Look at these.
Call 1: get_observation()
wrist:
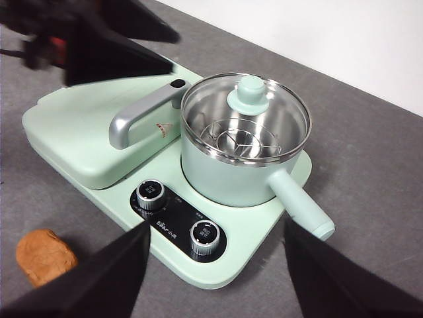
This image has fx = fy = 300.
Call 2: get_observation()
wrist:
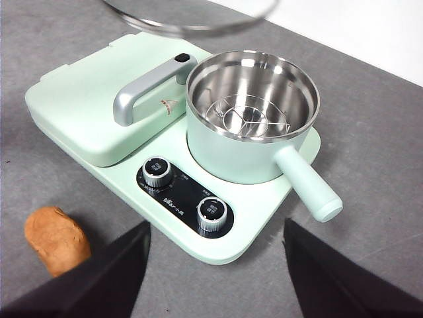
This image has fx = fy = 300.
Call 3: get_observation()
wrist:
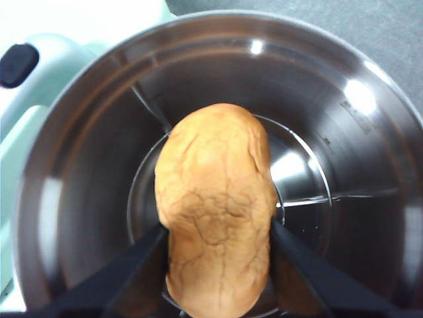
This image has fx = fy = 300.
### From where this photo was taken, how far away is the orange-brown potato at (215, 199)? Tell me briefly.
Maybe 4.2 inches.

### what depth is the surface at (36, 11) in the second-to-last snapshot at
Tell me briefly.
The depth is 27.1 inches.

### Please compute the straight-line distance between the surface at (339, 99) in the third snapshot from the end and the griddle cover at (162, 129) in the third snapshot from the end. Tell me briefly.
Roughly 16.7 inches.

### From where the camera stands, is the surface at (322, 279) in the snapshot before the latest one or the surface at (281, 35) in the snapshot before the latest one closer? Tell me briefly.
That would be the surface at (322, 279) in the snapshot before the latest one.

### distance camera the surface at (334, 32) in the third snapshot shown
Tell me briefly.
It's 10.3 inches away.

